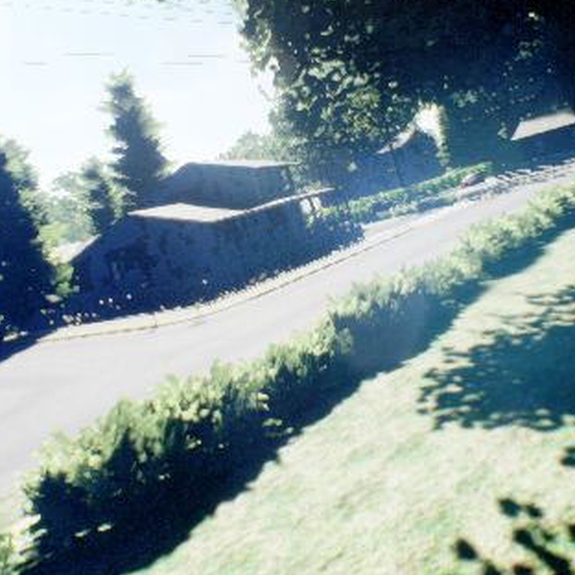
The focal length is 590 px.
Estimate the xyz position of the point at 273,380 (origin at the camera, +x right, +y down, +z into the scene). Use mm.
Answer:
(-251, 1681, 11809)

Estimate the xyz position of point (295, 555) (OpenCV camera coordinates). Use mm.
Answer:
(109, 2991, 7476)

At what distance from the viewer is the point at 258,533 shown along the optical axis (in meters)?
8.20

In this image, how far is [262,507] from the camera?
883cm

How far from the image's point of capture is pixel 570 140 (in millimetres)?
75871

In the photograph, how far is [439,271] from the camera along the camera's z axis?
56.0 ft

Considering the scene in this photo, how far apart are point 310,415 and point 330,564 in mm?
4670

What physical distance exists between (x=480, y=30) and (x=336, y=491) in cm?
925

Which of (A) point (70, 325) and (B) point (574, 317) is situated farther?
(A) point (70, 325)

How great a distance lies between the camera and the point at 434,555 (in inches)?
263

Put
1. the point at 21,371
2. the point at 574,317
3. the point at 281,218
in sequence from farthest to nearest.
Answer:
the point at 281,218 > the point at 21,371 > the point at 574,317

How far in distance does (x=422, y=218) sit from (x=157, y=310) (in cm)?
2332

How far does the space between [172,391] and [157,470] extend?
165 centimetres

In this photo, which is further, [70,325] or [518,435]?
[70,325]

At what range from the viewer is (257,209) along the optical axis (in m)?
45.2

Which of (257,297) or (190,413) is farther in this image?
(257,297)

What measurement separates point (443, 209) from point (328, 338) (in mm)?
41337

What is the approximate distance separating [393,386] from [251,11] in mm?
7472

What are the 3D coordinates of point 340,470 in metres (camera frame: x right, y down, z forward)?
(0.77, 2.56, 9.17)

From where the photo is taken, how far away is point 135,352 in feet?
79.5

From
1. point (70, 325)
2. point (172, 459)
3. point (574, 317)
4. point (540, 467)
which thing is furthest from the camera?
point (70, 325)

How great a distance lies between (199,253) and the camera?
138 feet

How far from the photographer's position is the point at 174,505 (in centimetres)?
976
